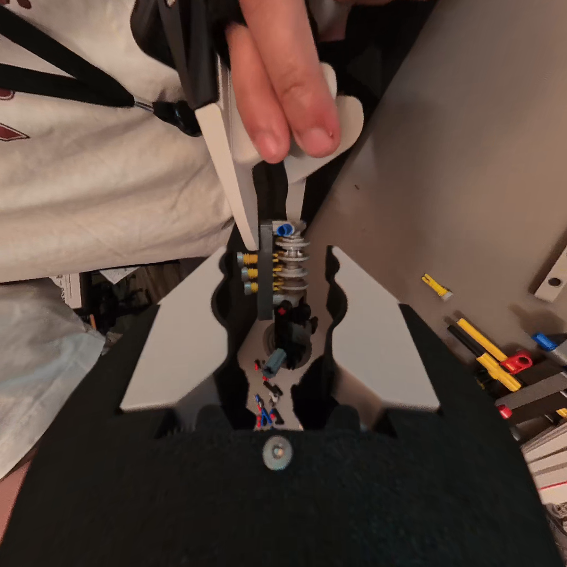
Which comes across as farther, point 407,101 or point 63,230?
point 63,230

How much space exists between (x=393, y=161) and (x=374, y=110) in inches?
1.70

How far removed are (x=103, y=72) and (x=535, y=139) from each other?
0.974ft

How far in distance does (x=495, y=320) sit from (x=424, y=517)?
16.6 cm

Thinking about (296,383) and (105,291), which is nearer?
(296,383)

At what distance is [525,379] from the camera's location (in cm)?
15.4

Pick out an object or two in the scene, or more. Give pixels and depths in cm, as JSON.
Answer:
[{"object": "assembly", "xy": [264, 276], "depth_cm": 13.5}, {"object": "booklet", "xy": [557, 466], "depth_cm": 14.8}, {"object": "yellow pin", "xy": [436, 288], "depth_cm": 18.4}]

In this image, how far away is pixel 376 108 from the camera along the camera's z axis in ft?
0.646

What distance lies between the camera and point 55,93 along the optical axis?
0.615ft

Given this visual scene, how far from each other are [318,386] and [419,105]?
0.272 meters

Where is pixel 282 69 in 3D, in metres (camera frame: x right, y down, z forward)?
(0.000, -0.070, 0.082)

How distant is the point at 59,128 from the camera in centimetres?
21.0

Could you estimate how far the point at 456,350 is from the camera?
0.609 ft

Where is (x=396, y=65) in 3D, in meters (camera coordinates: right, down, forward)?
(0.078, -0.152, 0.175)

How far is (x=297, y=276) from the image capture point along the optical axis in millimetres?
134

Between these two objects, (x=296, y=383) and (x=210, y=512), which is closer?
(x=210, y=512)

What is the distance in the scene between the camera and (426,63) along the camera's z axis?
0.168 meters

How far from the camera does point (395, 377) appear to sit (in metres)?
0.068
